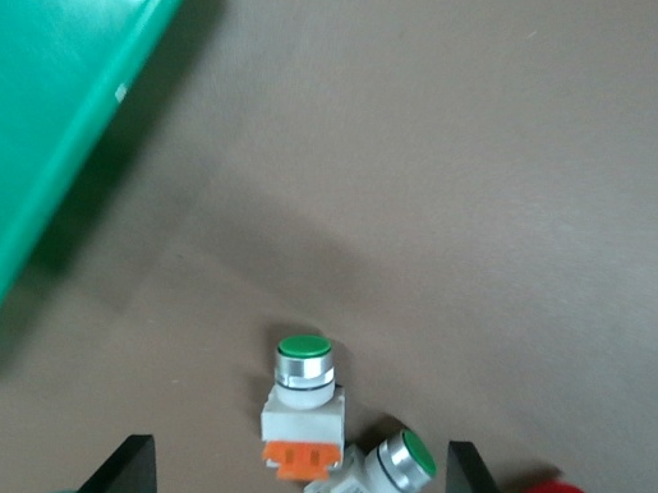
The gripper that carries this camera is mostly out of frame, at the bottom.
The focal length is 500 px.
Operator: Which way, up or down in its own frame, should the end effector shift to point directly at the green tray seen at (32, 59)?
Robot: up
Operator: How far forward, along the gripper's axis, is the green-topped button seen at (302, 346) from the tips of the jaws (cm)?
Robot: 7.0 cm
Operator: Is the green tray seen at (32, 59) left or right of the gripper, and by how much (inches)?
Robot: left: 5.0 in
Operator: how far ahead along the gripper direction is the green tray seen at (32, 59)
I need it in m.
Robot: 0.072 m
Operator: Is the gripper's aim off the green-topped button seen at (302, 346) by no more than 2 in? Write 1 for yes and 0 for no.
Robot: 1
